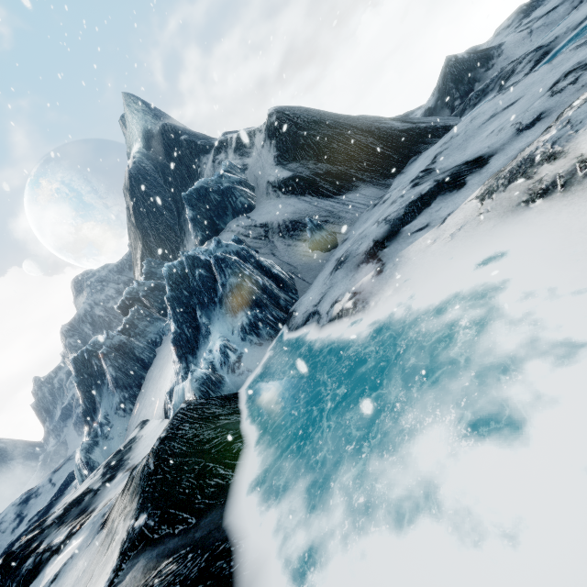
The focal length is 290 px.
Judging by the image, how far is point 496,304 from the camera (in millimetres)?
4273

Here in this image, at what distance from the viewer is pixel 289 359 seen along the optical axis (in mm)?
9469

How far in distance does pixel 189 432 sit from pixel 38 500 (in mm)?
41321

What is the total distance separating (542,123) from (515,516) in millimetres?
9318

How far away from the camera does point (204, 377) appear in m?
10.4

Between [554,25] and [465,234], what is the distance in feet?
90.7

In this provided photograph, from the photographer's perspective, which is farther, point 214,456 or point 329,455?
point 214,456

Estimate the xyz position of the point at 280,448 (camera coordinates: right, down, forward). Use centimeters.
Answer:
(-26, 304, 574)

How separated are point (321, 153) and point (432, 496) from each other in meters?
21.0

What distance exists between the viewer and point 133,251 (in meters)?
38.2

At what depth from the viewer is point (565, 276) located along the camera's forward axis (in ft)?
11.9

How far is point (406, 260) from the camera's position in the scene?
7.55m

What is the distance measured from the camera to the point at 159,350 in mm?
23562

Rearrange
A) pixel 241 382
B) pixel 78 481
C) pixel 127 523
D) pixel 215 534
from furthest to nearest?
pixel 78 481 > pixel 241 382 > pixel 127 523 > pixel 215 534

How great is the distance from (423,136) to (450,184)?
1351cm

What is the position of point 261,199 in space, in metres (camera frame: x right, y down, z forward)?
(-2.27, -6.74, 21.05)

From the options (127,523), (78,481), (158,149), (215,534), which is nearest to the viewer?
(215,534)

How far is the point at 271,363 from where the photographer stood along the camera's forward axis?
34.2 feet

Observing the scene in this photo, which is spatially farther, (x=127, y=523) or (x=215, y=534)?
(x=127, y=523)

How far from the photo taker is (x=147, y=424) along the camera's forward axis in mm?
16703

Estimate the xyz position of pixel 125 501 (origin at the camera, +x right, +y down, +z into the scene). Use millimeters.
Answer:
(-3913, 4830, 6824)

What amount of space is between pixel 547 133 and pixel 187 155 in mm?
36077
